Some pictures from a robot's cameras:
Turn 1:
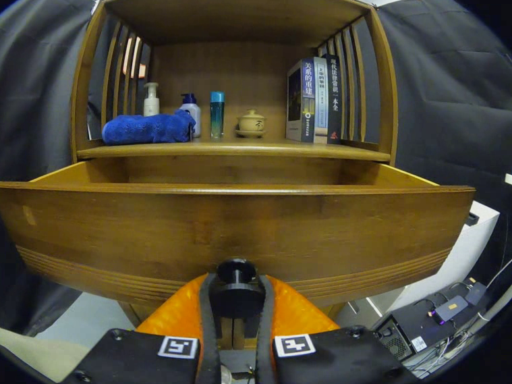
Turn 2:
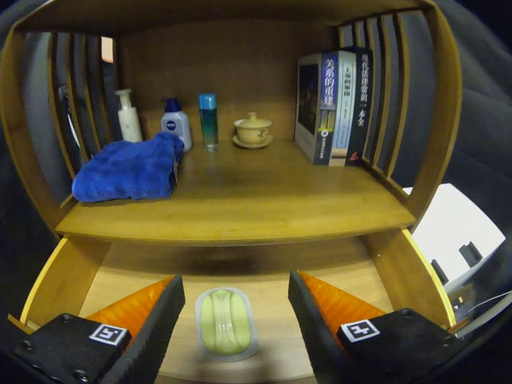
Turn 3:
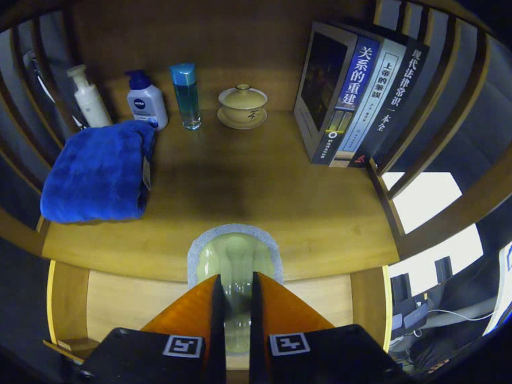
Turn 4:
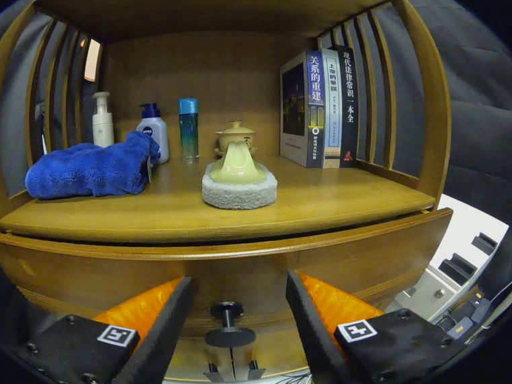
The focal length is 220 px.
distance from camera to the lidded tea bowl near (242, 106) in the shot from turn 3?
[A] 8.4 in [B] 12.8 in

B

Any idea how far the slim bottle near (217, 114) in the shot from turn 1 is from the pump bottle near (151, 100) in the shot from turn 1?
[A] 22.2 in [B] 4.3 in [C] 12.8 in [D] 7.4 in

D

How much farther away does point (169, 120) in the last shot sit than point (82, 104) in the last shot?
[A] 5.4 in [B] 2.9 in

A

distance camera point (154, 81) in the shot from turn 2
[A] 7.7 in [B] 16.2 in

B

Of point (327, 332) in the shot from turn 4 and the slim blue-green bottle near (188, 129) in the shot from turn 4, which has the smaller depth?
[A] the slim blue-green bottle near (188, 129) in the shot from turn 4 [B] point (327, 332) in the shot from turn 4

B

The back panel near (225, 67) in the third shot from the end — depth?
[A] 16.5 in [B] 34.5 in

A

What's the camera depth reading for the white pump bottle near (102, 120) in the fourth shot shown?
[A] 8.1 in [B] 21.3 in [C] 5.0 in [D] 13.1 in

D

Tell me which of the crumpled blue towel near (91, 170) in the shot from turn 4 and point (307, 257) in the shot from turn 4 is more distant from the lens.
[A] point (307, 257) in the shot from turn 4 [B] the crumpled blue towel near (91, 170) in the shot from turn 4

B

